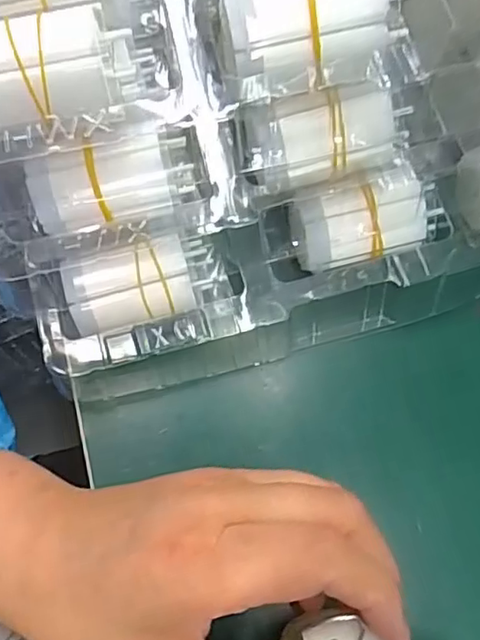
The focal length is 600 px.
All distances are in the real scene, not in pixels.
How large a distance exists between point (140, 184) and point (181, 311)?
5.7cm

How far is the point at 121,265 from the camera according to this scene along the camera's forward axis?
0.266 metres

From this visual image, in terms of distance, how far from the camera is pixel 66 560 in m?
0.189

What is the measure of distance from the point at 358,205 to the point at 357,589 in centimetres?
16.2

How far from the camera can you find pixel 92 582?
0.181m

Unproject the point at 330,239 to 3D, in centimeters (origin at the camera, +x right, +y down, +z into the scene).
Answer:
(3.9, -3.4, 27.0)

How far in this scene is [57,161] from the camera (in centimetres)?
23.6

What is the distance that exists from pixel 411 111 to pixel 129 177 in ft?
0.390

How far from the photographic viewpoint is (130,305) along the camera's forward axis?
10.40 inches

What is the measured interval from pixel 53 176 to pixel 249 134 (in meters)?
0.080

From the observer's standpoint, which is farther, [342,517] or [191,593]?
[342,517]

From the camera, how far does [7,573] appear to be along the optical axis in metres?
0.197

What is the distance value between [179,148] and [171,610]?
168mm

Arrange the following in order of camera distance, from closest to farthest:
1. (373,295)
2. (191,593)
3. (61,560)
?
(191,593) < (61,560) < (373,295)

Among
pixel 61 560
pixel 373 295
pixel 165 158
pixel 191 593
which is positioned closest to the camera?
pixel 191 593

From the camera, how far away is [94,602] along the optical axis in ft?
0.587

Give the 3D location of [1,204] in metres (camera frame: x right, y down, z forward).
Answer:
(-0.096, -0.046, 0.244)

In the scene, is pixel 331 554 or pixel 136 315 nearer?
pixel 331 554

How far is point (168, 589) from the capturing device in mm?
168

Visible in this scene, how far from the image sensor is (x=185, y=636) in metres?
0.176

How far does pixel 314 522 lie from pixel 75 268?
5.89 inches

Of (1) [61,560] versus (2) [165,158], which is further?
(2) [165,158]

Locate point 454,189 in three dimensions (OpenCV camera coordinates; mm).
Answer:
(97, -58, 287)
